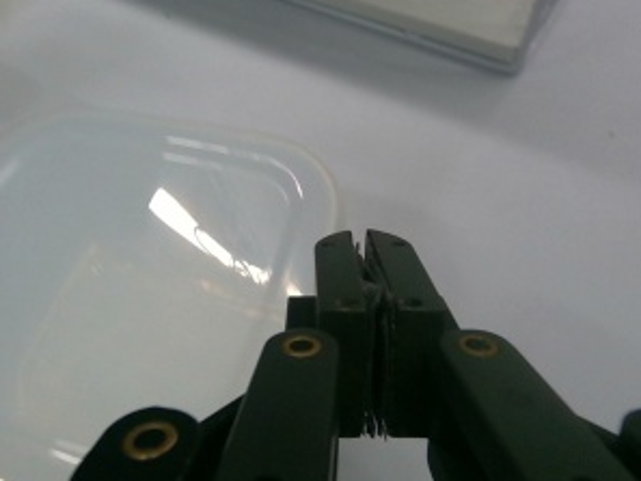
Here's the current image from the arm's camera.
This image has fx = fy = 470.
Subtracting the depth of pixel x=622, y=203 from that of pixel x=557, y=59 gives five centimetres.
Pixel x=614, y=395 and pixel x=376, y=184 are twelve centimetres apart.
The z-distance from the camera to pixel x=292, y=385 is six centimetres.
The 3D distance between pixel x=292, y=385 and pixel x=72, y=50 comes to thirty centimetres.
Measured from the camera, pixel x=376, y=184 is twenty-two centimetres away.
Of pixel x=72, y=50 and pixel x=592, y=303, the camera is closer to pixel x=592, y=303.
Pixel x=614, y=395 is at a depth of sixteen centimetres.
